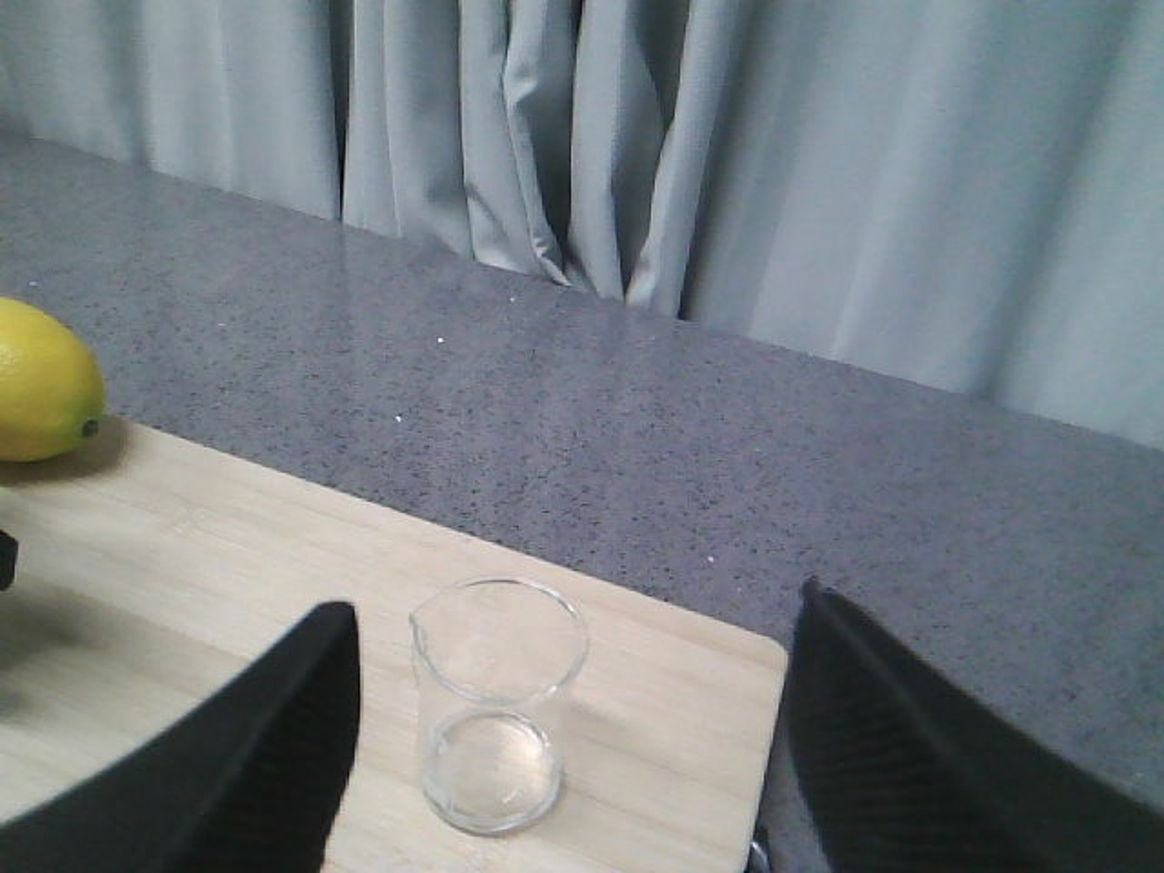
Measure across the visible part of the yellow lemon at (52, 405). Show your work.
Actual size ≈ 5.9 cm
Endpoints: (52, 317), (52, 457)
Size in pixels = 457 - 317 = 140 px
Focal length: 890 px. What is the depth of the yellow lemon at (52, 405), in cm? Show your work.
Depth = focal length · actual size / size in pixels = 890 · 5.9 / 140 = 37.5 cm
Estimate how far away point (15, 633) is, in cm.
30.5
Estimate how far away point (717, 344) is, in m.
0.624
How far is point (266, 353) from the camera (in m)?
0.527
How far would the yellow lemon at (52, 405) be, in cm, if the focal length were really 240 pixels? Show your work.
Depth = focal length · actual size / size in pixels = 240 · 5.9 / 140 = 10.1 cm
